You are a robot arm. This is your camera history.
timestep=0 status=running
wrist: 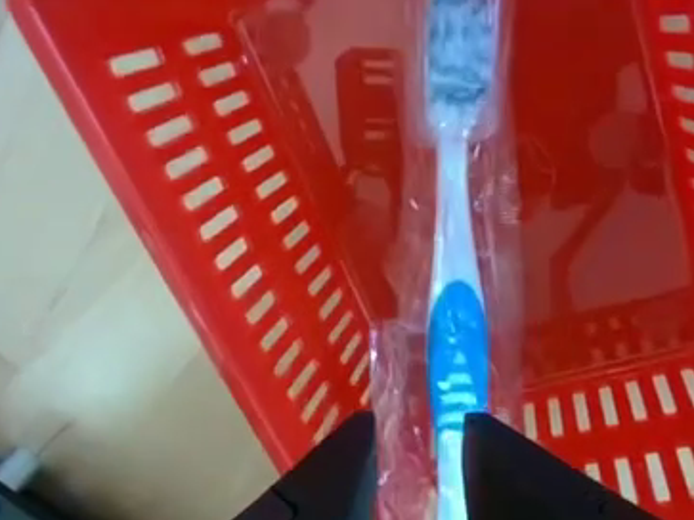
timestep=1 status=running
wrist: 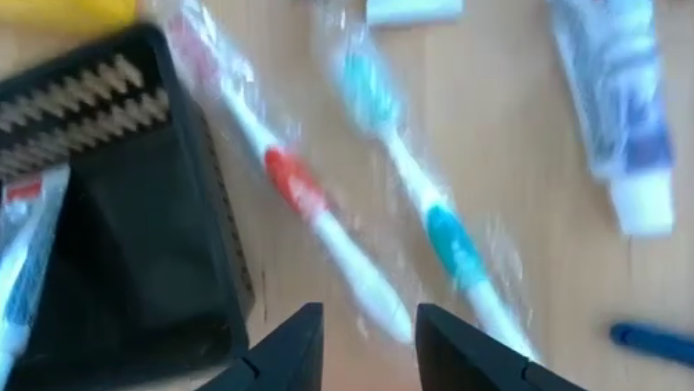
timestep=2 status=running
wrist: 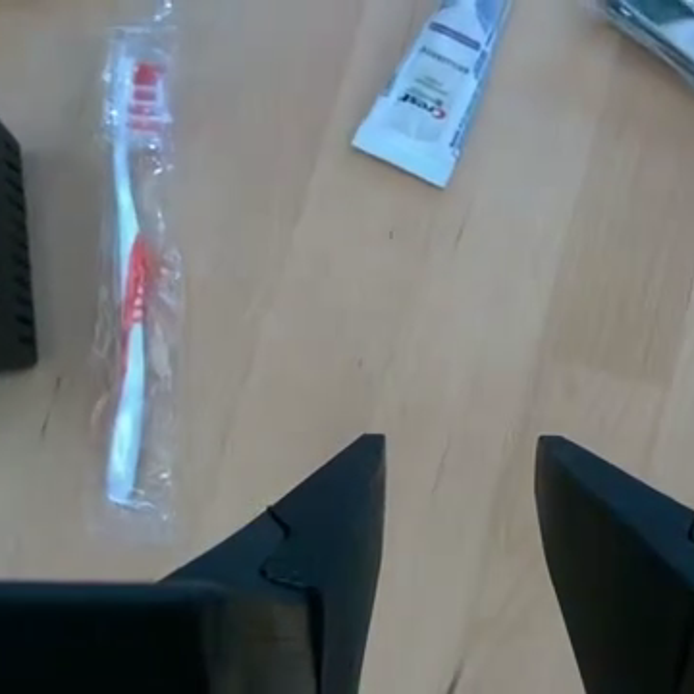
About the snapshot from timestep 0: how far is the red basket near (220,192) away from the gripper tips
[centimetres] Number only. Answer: 7.0
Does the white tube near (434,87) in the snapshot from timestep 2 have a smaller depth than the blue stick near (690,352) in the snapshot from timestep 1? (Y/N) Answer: N
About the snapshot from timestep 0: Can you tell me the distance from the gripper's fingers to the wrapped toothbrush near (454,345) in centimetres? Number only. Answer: 2.6
